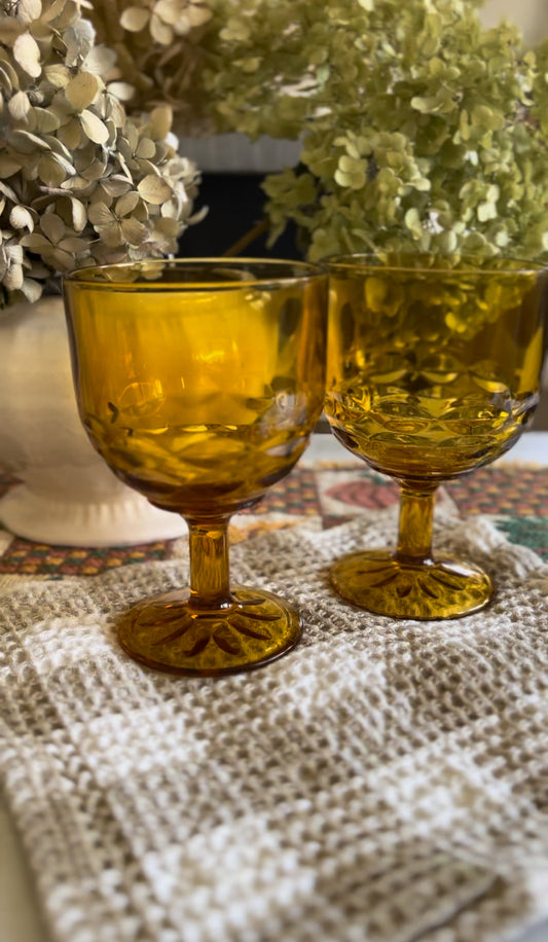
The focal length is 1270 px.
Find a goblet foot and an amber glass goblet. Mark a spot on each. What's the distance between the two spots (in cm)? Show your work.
Goblet foot: at (209, 631), depth ≈ 43.0 cm
Amber glass goblet: at (203, 426), depth ≈ 43.0 cm
Gap across the image ≈ 7.0 cm
Depth gap = 43.0 - 43.0 = 0.0 cm
Straight-line distance = √(gap across the image² + depth gap²) = √(7.0² + 0.0²) = 7.0 cm
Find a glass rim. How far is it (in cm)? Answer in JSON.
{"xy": [196, 284], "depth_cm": 38.6}
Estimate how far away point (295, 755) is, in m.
0.367
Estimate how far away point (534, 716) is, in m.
0.384
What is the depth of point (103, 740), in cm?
37.0
